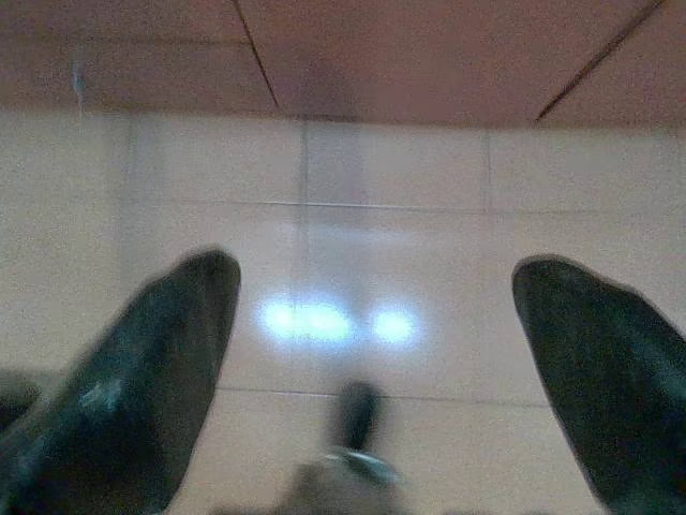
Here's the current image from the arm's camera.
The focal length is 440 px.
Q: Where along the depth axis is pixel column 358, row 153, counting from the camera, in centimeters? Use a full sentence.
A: The depth of pixel column 358, row 153 is 70.3 centimeters.
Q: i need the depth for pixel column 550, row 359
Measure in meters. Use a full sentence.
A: From the lens, pixel column 550, row 359 is about 0.086 meters away.
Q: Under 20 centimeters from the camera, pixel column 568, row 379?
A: yes
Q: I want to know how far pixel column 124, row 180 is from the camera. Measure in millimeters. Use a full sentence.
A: The distance between the lens and pixel column 124, row 180 is 701 millimeters.
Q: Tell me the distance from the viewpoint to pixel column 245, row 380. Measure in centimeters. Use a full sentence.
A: Pixel column 245, row 380 has a depth from the camera of 67.2 centimeters.
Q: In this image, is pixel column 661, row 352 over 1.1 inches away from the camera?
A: yes
